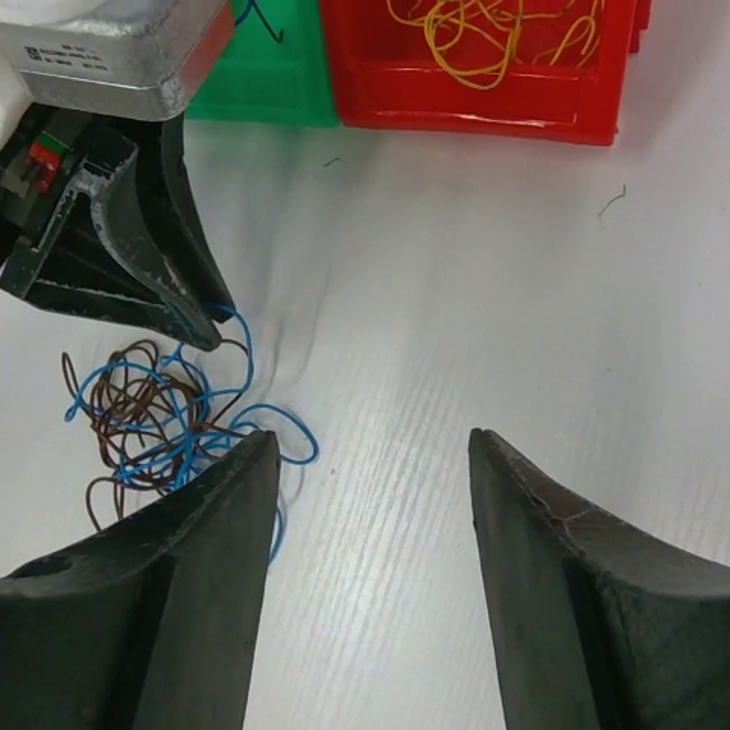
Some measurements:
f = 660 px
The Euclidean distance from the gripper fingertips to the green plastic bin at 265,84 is 21 centimetres.
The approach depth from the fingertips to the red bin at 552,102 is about 16 centimetres.
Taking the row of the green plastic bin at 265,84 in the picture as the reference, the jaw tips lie below it.
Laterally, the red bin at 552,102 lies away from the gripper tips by 7 centimetres right.
